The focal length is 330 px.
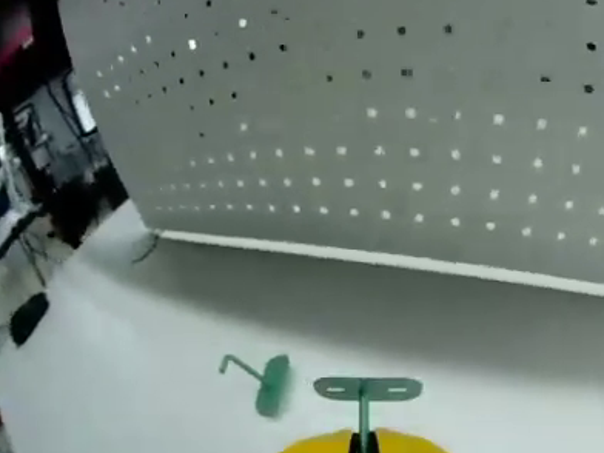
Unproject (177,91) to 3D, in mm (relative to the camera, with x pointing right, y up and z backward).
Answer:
(-111, 119, -254)

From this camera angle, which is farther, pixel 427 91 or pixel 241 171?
pixel 241 171

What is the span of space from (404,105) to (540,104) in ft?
0.260

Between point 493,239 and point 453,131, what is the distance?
3.31 inches

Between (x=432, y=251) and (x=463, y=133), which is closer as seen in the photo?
(x=463, y=133)

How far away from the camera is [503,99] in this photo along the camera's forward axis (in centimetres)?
14.6

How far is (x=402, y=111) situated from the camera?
18.2 centimetres

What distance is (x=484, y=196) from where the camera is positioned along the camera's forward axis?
0.186 m

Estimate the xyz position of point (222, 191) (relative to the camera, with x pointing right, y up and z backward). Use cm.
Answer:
(-7.6, 3.4, -30.7)

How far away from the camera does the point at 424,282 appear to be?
236mm

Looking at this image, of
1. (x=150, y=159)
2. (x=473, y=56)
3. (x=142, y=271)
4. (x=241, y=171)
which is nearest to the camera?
(x=473, y=56)

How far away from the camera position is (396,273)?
25.2cm

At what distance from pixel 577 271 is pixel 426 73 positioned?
0.176 meters

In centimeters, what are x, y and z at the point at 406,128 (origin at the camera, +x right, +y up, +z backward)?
(6.1, 6.2, -18.8)

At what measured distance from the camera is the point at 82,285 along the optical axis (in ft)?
1.336

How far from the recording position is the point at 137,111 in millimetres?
293

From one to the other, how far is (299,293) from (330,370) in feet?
0.260

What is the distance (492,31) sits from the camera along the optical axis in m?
0.127

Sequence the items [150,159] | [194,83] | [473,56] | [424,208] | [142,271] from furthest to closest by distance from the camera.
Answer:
[142,271] > [150,159] > [194,83] > [424,208] > [473,56]

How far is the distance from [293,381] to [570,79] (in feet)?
0.819

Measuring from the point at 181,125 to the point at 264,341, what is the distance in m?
0.202

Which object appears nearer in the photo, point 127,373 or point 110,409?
point 110,409

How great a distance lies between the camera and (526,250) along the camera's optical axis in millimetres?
190
